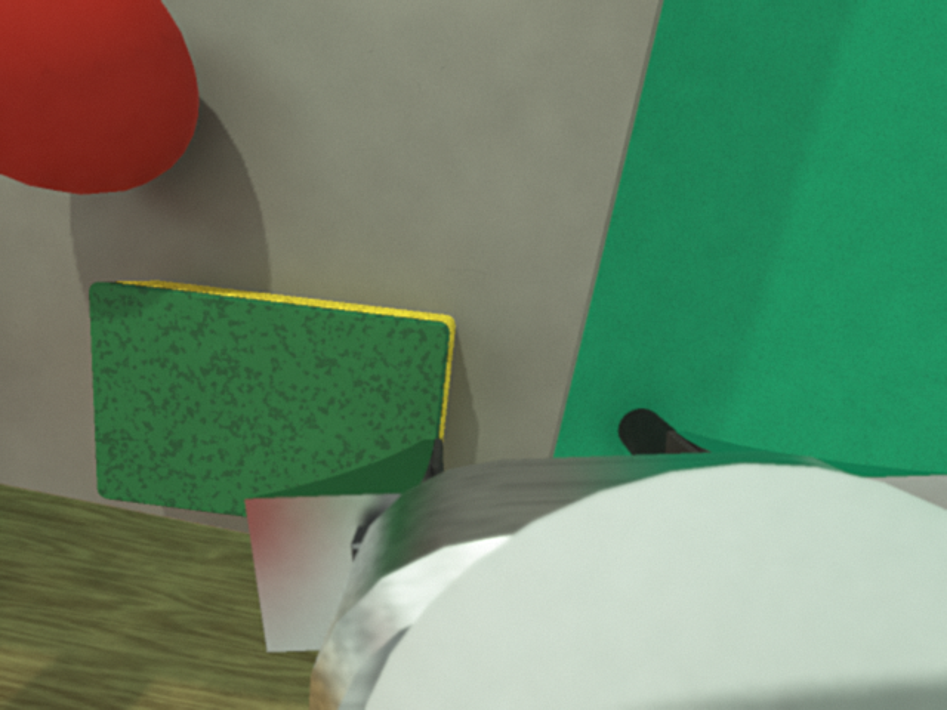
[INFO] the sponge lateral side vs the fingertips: left
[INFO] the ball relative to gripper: 4.5 inches to the left, 3.6 inches up and 0.1 inches forward
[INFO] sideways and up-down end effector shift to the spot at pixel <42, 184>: 5.5 inches to the left and 2.9 inches up
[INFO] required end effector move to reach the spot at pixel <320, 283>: 3.1 inches to the left, 1.8 inches up and 1.9 inches forward
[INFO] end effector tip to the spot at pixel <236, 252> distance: 5.2 inches
